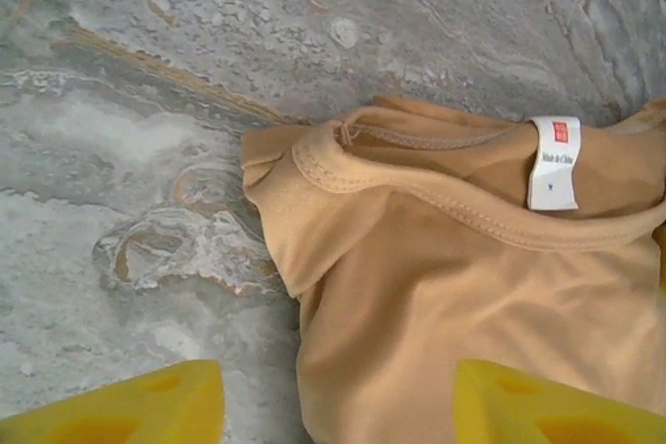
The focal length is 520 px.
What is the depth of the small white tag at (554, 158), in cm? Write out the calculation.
Real size ~ 3.4 cm
Endpoints: (553, 208), (556, 116)
Size in pixels = sqrt((556 - 553)**2 + (208 - 116)**2) = 92 px
Depth = focal length * real size / size in pixels = 520 * 3.4 / 92 = 19.2 cm
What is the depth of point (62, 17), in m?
0.140
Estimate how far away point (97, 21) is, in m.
0.144
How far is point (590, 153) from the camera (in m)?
0.198
